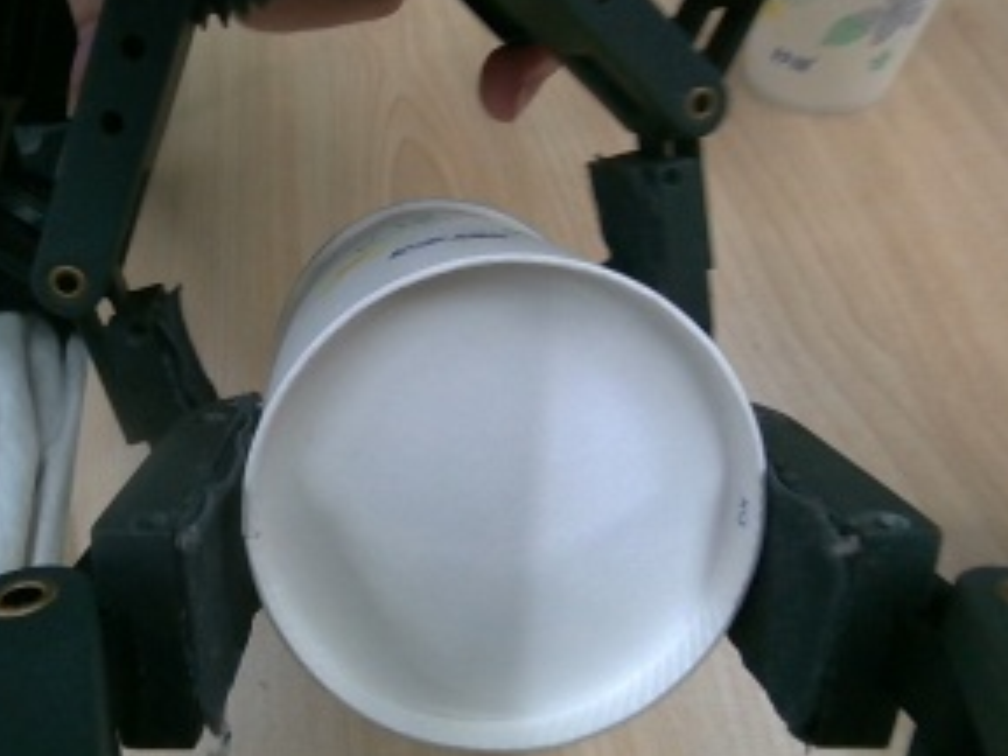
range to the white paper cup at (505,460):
8.0 centimetres
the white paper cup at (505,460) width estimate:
5.4 centimetres
